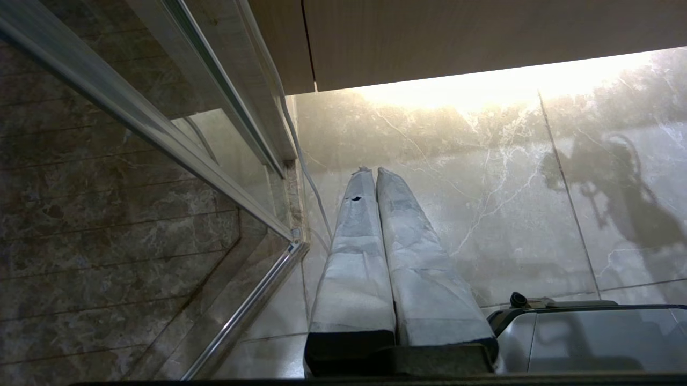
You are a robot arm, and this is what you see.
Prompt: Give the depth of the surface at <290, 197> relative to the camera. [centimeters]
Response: Roughly 70.2 cm from the viewpoint.

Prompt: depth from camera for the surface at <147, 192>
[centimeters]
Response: Estimated at 71.4 cm.

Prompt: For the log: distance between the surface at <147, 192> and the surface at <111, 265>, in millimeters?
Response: The distance is about 155 mm.

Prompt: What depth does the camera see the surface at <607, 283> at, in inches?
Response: It's roughly 26.9 in from the lens.

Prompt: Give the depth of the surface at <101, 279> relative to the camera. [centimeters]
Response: It's roughly 66.4 cm from the lens.

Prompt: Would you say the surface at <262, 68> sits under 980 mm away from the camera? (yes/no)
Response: yes

